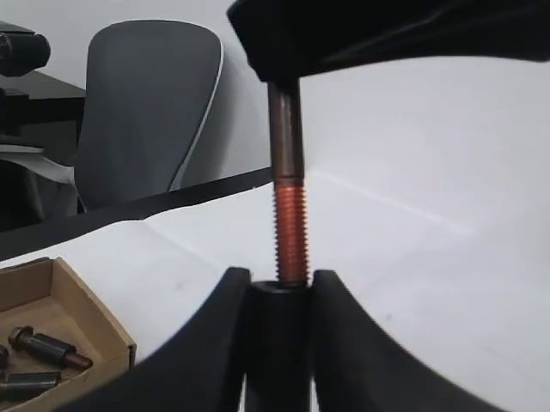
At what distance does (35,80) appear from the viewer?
1.442 m

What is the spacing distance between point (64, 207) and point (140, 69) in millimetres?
961

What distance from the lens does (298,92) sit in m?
0.115

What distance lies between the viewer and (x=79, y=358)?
334 mm

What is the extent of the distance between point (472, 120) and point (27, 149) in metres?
1.067

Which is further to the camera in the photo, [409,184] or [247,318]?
[409,184]

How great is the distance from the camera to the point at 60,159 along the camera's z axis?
1.247m

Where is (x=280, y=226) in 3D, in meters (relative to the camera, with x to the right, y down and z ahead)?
(0.001, 0.010, 0.108)

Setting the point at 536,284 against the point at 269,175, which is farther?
the point at 269,175

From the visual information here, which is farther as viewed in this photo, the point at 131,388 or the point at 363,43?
the point at 363,43

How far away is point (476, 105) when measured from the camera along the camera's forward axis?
66.0 centimetres

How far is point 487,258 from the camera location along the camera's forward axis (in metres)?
0.603

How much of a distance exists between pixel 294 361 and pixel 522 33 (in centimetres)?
8.9

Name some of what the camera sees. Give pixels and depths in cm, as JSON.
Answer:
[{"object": "dark sleeve", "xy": [278, 330], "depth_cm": 10.4}, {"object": "copper bolt", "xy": [291, 215], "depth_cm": 10.7}]

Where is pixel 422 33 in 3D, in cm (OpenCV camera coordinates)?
(3.3, -3.5, 9.7)

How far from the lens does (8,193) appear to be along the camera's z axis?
2.004 m

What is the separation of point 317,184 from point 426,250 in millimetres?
259

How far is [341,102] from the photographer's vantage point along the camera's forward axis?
0.802 m
